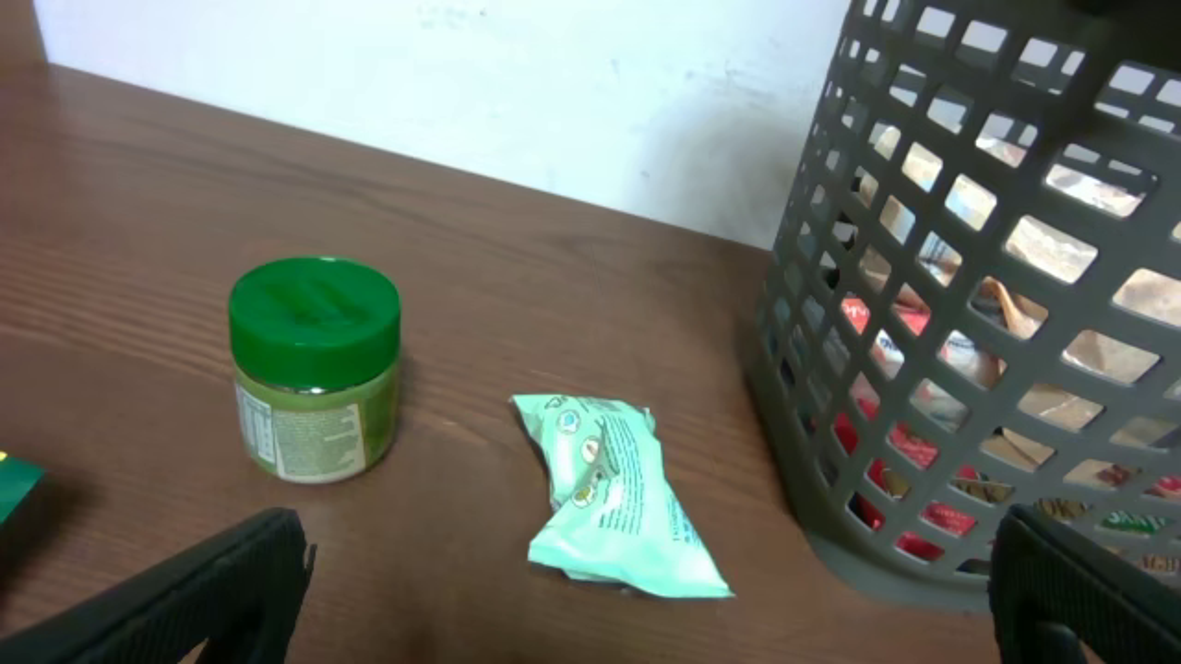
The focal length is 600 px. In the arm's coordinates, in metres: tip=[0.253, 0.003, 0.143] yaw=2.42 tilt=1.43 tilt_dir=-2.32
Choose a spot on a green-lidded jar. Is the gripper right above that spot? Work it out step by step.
Green-lidded jar: at (318, 303)
Where the gripper would land: below the picture
Error right in the picture: about -0.099 m
Error up in the picture: about 0.149 m
Picture right, in the arm's axes = (cos(yaw), sin(yaw)) = (cos(2.42), sin(2.42)) = (-0.751, 0.661)
Picture up, in the arm's axes = (-sin(yaw), cos(yaw)) = (-0.661, -0.751)
Move = error right * picture right + error up * picture up = -0.099 * (-0.751, 0.661) + 0.149 * (-0.661, -0.751) = (-0.024, -0.177) m
Target = tip + move = (0.253, 0.003) + (-0.024, -0.177) = (0.229, -0.174) m
Distance to move = sqrt((-0.024)^2 + (-0.177)^2) = 0.179 m
Lined up (within 0.02 m)? 0.179 >= 0.02, so no
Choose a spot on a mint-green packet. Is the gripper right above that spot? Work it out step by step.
Mint-green packet: at (617, 535)
Where the gripper would land: below the picture
Error right in the picture: about 0.039 m
Error up in the picture: about 0.094 m
Picture right, in the arm's axes = (cos(yaw), sin(yaw)) = (cos(2.42), sin(2.42)) = (-0.751, 0.661)
Picture up, in the arm's axes = (-sin(yaw), cos(yaw)) = (-0.661, -0.751)
Move = error right * picture right + error up * picture up = 0.039 * (-0.751, 0.661) + 0.094 * (-0.661, -0.751) = (-0.091, -0.045) m
Target = tip + move = (0.253, 0.003) + (-0.091, -0.045) = (0.162, -0.042) m
Distance to move = sqrt((-0.091)^2 + (-0.045)^2) = 0.102 m
Lined up (within 0.02 m)? 0.102 >= 0.02, so no
